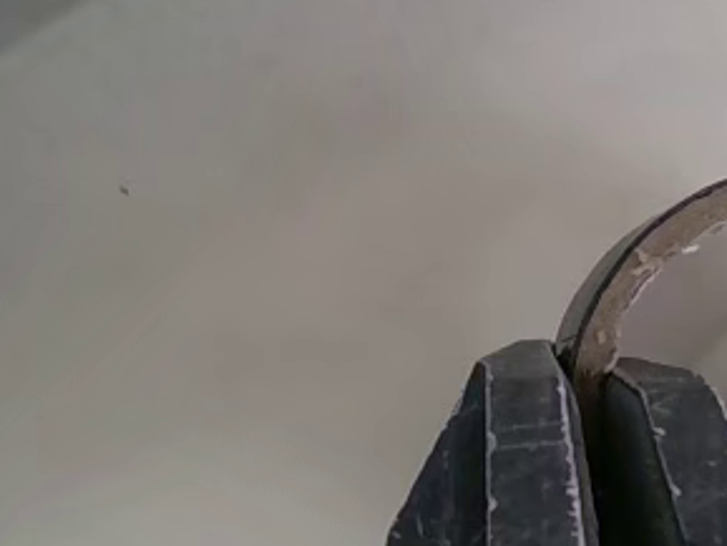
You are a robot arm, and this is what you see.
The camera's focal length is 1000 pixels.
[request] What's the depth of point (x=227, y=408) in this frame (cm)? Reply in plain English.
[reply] Maybe 13 centimetres.
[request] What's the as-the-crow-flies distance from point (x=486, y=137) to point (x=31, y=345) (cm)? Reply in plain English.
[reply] It comes to 7 centimetres.
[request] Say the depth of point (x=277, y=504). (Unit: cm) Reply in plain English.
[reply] Around 13 centimetres.
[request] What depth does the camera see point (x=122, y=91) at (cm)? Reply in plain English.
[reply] The depth is 14 centimetres.
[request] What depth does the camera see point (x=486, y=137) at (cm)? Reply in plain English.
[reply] Looks like 14 centimetres.
